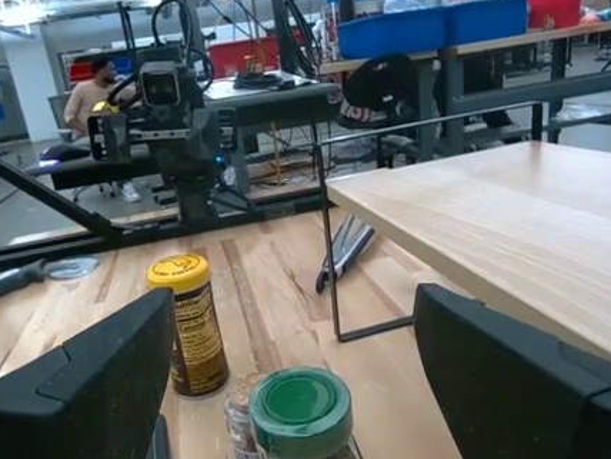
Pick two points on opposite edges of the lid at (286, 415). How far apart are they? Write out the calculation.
Physical size ≈ 4.2 cm
Opposite edges: (250, 415), (351, 415)
Apparent size = 351 - 250 = 101 px
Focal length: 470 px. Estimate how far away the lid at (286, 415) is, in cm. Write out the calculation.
Distance = focal length × physical size / apparent size = 470 × 4.2 / 101 = 19.5 cm
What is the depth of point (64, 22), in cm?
438.6
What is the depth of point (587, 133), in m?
3.526
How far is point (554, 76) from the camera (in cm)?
315.5
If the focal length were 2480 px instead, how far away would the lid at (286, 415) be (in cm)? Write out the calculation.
Distance = focal length × physical size / apparent size = 2480 × 4.2 / 101 = 103.1 cm
